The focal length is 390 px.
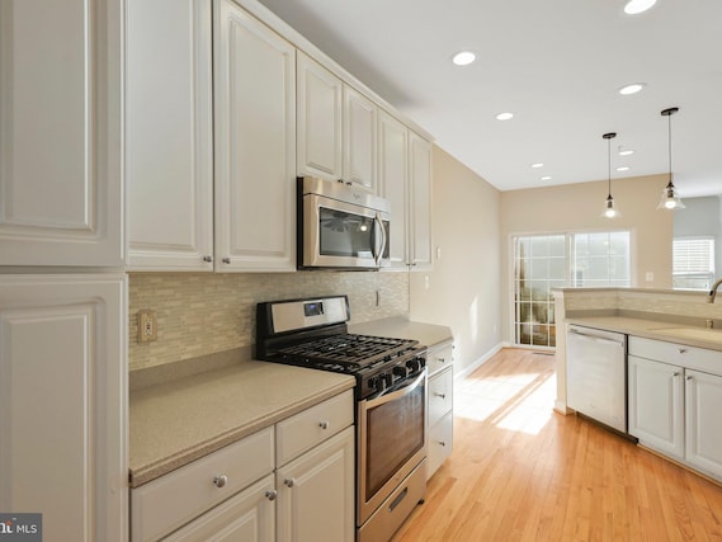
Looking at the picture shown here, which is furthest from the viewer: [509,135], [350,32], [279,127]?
[509,135]

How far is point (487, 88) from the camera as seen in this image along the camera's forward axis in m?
2.77

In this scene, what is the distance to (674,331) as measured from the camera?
2.79m

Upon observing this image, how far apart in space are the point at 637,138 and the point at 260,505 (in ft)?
14.9

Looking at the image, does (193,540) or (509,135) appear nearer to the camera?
(193,540)

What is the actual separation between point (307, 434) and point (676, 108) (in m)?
3.73

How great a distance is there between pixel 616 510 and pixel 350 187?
7.68ft

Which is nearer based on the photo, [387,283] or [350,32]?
[350,32]

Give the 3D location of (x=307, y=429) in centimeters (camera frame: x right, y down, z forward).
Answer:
(-19, 56, 140)

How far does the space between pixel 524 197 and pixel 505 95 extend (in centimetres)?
386

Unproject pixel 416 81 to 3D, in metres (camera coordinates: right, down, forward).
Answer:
(0.38, -1.28, 2.67)

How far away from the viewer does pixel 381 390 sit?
177cm

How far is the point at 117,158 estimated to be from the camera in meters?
0.84

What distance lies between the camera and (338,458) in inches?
61.6

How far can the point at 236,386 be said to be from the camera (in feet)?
5.00

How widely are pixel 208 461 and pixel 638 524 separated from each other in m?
2.31

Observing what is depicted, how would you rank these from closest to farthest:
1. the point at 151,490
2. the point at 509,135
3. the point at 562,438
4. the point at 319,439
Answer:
1. the point at 151,490
2. the point at 319,439
3. the point at 562,438
4. the point at 509,135

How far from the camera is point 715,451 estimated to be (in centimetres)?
243

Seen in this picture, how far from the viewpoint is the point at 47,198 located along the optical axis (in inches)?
29.5

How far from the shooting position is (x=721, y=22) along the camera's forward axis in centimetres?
204

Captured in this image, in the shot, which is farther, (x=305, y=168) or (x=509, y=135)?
(x=509, y=135)

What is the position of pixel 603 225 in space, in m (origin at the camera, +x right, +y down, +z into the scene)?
(3.56, -0.67, 5.80)

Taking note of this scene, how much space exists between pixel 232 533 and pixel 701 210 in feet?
29.5
